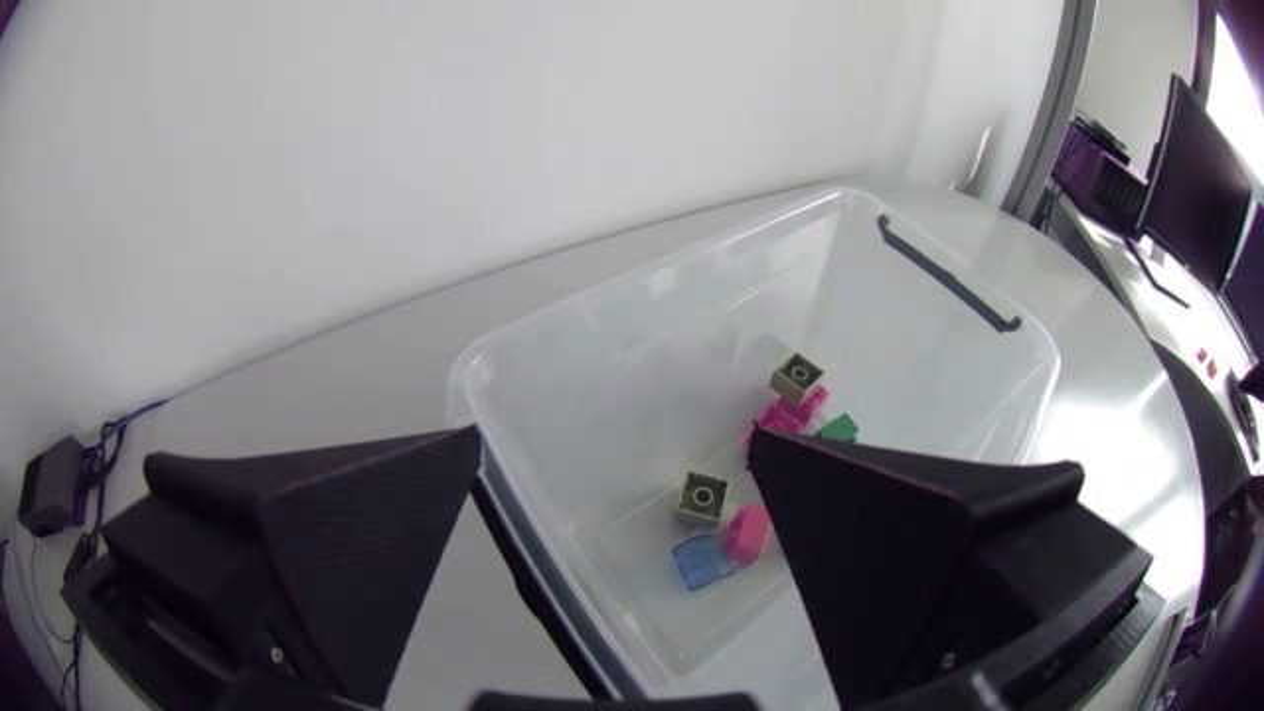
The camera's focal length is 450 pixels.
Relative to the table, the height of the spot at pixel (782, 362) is 40 millimeters.
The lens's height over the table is 309 millimeters.
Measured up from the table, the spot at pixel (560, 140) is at 130 millimeters.
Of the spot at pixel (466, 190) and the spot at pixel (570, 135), the spot at pixel (570, 135) is higher.
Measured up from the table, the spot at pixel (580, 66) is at 207 millimeters.
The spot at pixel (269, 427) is 0 millimeters above the table.
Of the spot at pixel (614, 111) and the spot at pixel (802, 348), the spot at pixel (614, 111) is higher.
